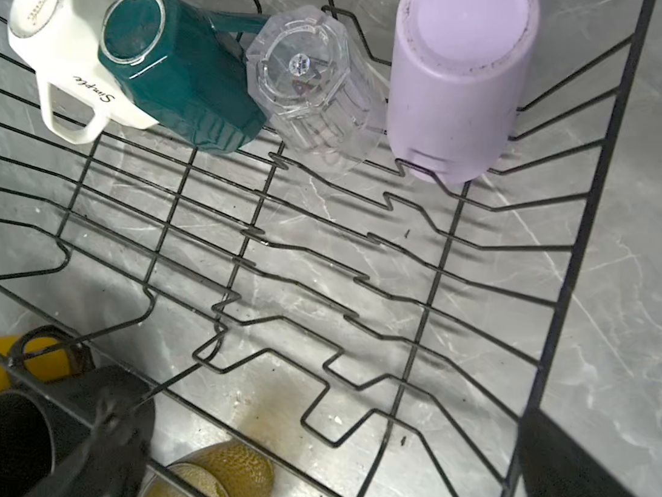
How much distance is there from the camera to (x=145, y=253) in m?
0.378

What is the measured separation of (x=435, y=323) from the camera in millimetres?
310

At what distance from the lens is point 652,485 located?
273 mm

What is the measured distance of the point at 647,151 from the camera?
0.283 meters

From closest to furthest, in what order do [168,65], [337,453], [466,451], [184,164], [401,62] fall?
[401,62]
[168,65]
[466,451]
[337,453]
[184,164]

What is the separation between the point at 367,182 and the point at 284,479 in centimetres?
22.3

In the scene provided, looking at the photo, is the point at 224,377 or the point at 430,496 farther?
the point at 224,377

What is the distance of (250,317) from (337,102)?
0.191 metres

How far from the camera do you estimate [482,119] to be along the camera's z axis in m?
0.187

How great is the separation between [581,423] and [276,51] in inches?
11.68

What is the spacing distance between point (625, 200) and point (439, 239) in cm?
12.8

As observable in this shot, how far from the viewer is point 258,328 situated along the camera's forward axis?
344 mm

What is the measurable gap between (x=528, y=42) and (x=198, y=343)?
1.035 ft

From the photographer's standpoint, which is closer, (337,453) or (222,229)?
(337,453)

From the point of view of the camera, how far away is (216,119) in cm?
27.9

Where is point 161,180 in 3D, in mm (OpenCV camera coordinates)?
(-160, -62, 379)

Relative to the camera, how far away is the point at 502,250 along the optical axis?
0.986ft

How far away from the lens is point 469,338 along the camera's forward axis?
0.997 ft

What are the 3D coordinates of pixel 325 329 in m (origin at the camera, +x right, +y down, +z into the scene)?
(-0.003, 0.057, 0.330)

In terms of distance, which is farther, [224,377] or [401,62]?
[224,377]

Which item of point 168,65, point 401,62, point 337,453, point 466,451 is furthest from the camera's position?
point 337,453

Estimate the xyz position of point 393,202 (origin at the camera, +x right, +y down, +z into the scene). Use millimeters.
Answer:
(50, -35, 323)

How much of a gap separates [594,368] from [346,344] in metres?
0.167
